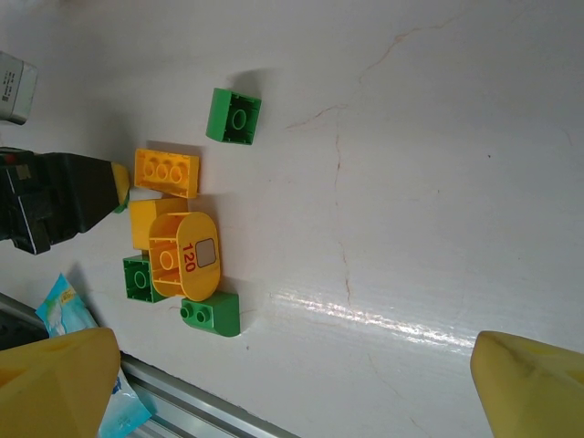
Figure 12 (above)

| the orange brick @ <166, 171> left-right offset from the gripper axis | left: 0.100m |
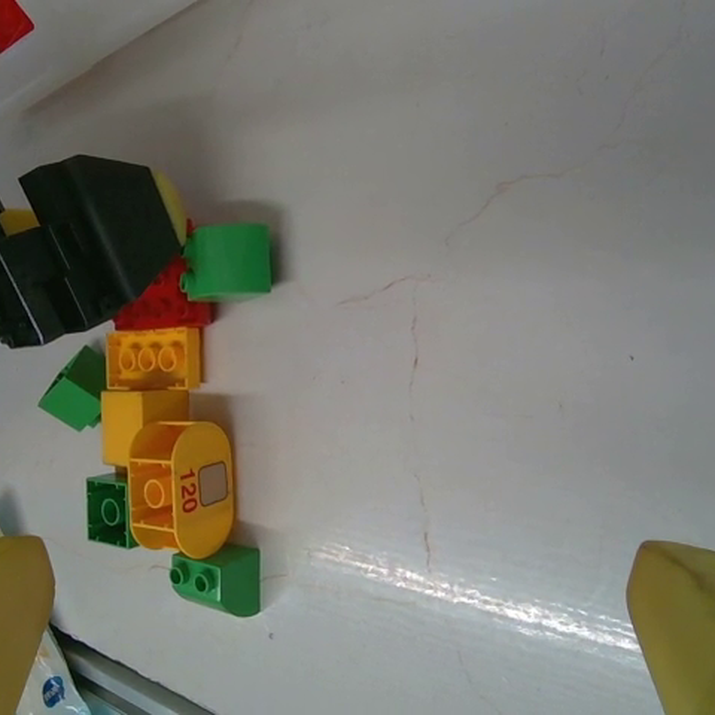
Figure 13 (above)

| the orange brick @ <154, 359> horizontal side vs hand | left |
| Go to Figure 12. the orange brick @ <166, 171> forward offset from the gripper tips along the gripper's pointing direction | 0.196m |
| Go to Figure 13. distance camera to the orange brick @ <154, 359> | 0.308m |
